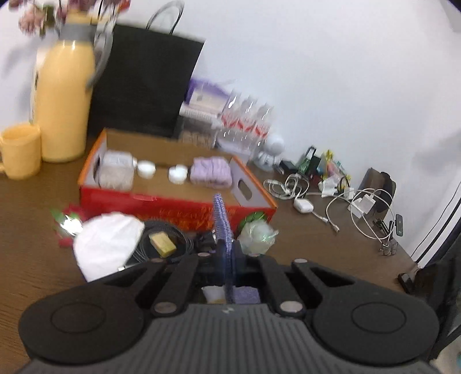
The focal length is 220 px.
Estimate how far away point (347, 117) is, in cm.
80.4
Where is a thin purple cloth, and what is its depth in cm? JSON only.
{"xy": [212, 172], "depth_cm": 46.7}
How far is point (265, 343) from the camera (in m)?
0.04
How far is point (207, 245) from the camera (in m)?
0.33
